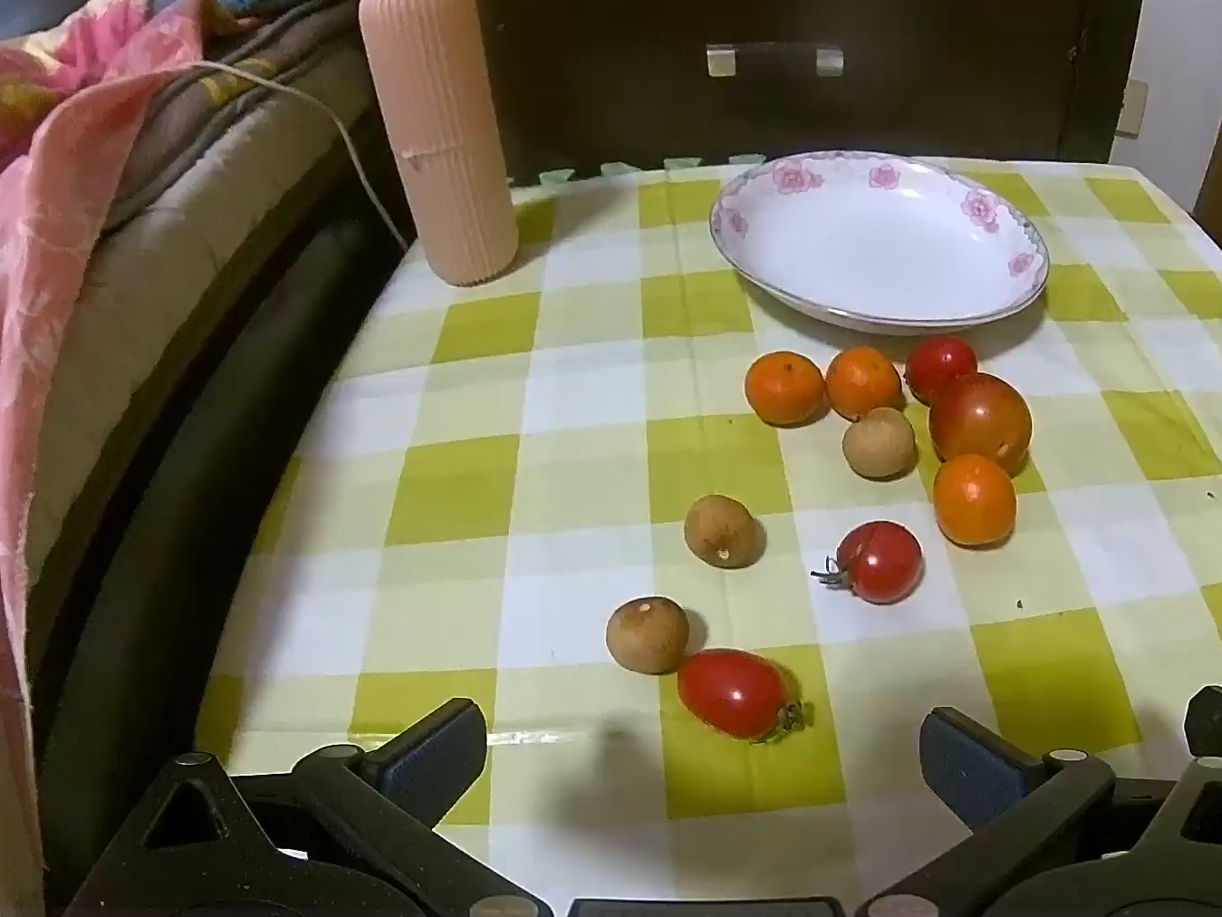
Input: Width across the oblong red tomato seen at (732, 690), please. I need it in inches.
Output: 1.0 in.
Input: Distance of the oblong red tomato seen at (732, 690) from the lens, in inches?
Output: 7.6 in.
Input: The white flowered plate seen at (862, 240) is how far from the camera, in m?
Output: 0.350 m.
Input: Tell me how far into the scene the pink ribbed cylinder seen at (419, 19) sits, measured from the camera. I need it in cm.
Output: 21.5 cm.
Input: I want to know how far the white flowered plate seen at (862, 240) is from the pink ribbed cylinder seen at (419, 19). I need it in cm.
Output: 26.6 cm.
